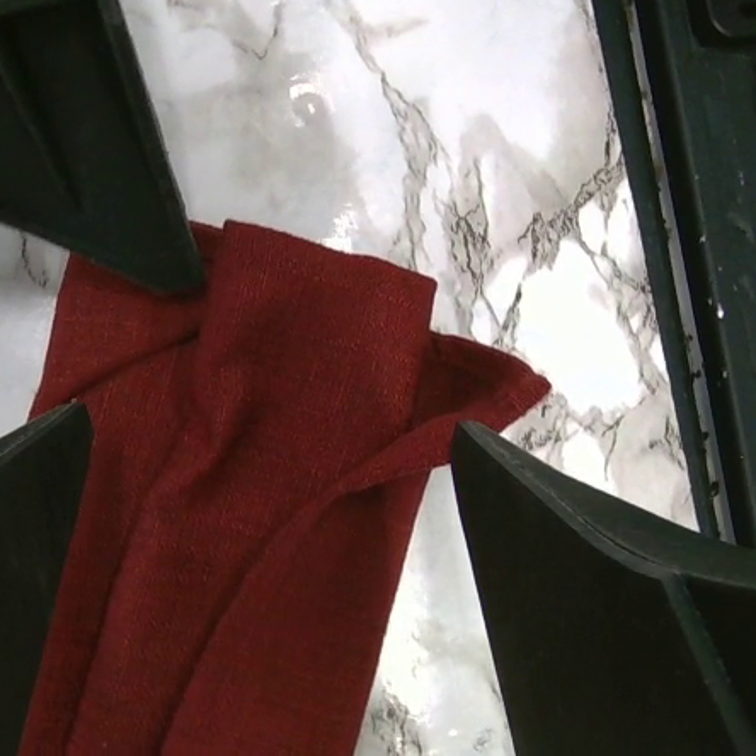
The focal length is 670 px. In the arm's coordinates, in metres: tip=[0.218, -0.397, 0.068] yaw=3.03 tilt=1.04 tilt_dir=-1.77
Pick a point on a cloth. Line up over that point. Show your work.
Cloth: at (278, 411)
Where the gripper would land: (255, 442)
Gap right in the image: about 0.006 m
Gap up in the image: about 0.008 m
Image right, in the arm's axes = (cos(yaw), sin(yaw)) = (cos(3.03), sin(3.03)) = (-0.994, 0.111)
Image up, in the arm's axes = (-sin(yaw), cos(yaw)) = (-0.111, -0.994)
Move = gap right * image right + gap up * image up = 0.006 * (-0.994, 0.111) + 0.008 * (-0.111, -0.994) = (-0.007, -0.007) m
New position = tip + move = (0.218, -0.397) + (-0.007, -0.007) = (0.211, -0.404) m
Distance to move = sqrt((-0.007)^2 + (-0.007)^2) = 0.010 m
Lined up before moving (within 0.02 m)? 0.010 < 0.02, so yes
